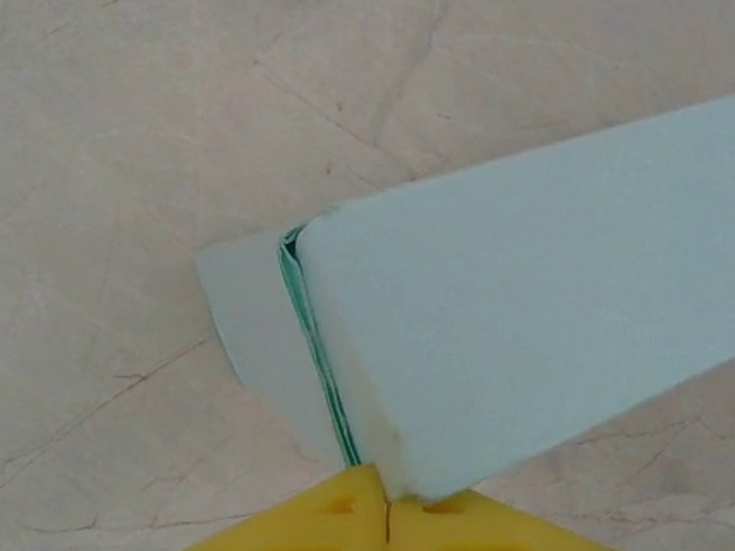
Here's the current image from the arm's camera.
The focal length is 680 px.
Measured from the camera, the farther of the point at (613, 148) and the point at (196, 66) is the point at (196, 66).
In this image, the depth of the point at (105, 208) is roughly 177mm.
The range from the camera to the point at (643, 213) is 103mm.
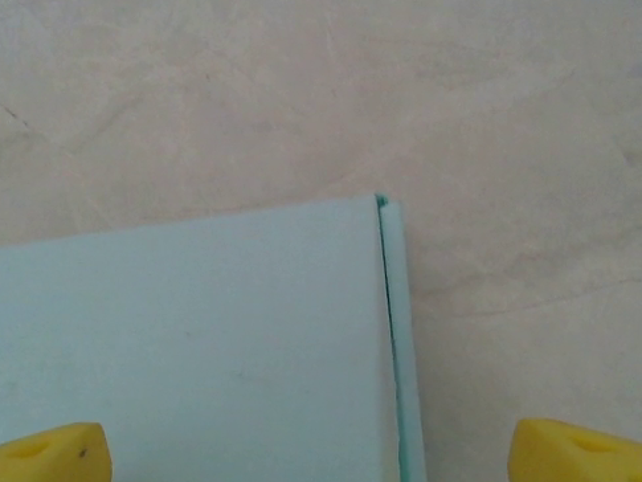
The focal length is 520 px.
Measured from the camera, the farther of the point at (260, 453) and the point at (95, 367) is the point at (95, 367).
In this image, the depth of the point at (73, 80) is roughly 243mm.
The range from the camera to the point at (91, 458) is 85mm.
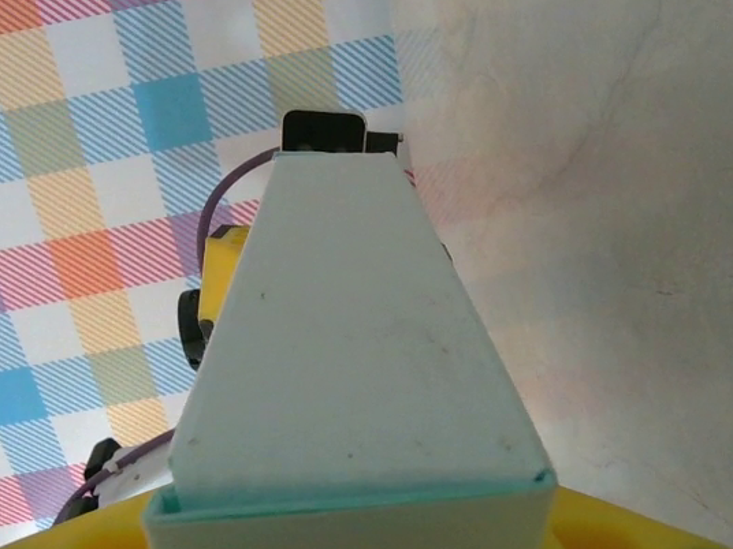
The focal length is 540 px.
Measured from the camera, the farther of the point at (162, 130) and the point at (687, 67) is the point at (162, 130).
In this image, the depth of the point at (193, 411) is roughly 60mm.
The range from the camera to the point at (171, 314) is 777mm.
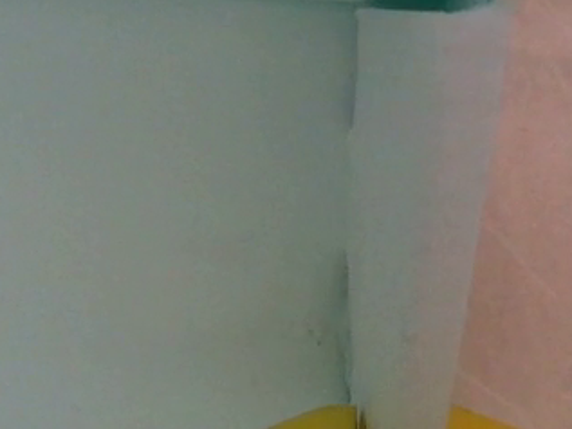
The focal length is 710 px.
In this image, the depth of the point at (29, 145) is roughly 106mm.
The range from the camera to the point at (94, 354) is 114mm.
